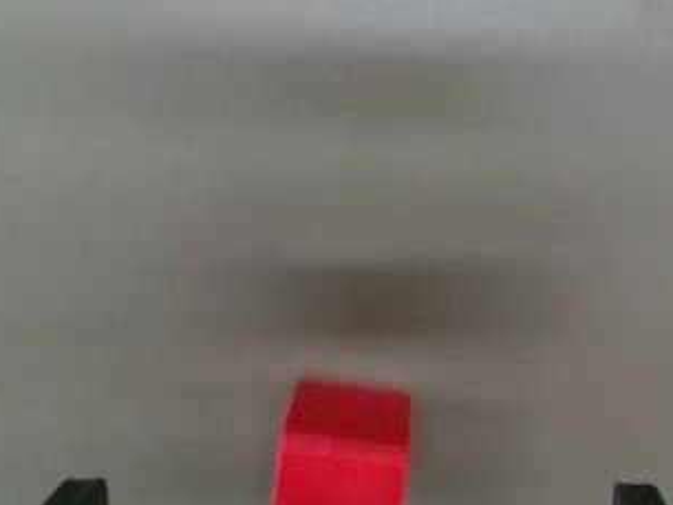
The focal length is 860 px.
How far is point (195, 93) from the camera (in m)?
0.325
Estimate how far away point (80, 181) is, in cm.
33.4
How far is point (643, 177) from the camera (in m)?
0.335
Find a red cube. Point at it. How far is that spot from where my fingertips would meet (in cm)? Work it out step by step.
Where the fingertips would meet: pixel (363, 502), depth ≈ 16.4 cm
Red cube: pixel (345, 446), depth ≈ 30.8 cm
Forward = object depth − fingertip depth = 30.8 − 16.4 = 14.4 cm
Right of the fingertips ≈ -1.6 cm
Down from the fingertips ≈ 3.4 cm
Distance = √(forward² + right² + down²) = √(14.4² + (-1.6)² + 3.4²) = 14.9 cm
